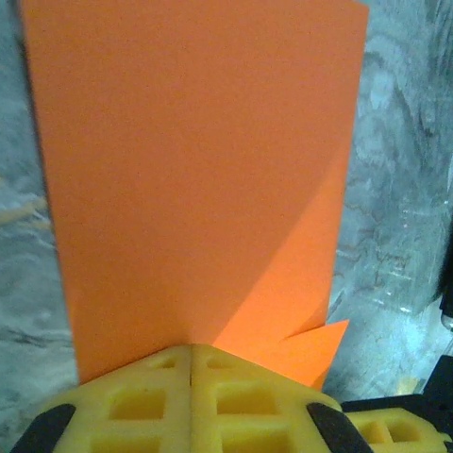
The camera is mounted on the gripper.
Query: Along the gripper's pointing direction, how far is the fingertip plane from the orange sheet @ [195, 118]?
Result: 0.5 in in the pointing direction.
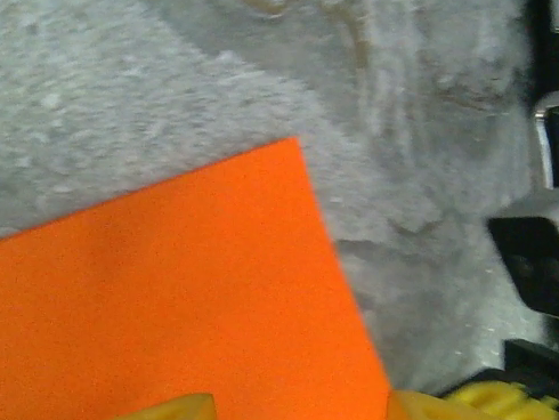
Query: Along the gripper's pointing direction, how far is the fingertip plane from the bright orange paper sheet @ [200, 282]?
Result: 1.2 in in the pointing direction.
